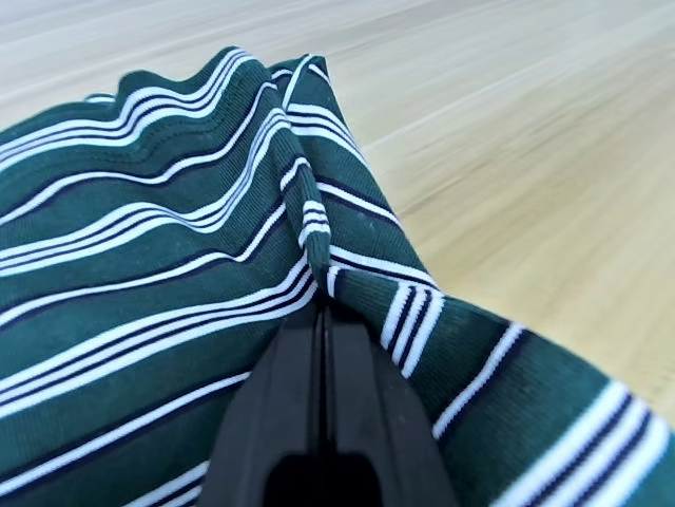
[request] in the picture how much farther away the surface at (69,292) is than the surface at (440,314)
Answer in inches.
[reply] about 1.7 inches
[request] Work out how far the surface at (637,78) is from the surface at (551,22). Answer in inches.
[reply] about 4.1 inches
[request] Which object, the surface at (637,78) or the surface at (551,22), has more distance to the camera?
[reply] the surface at (551,22)
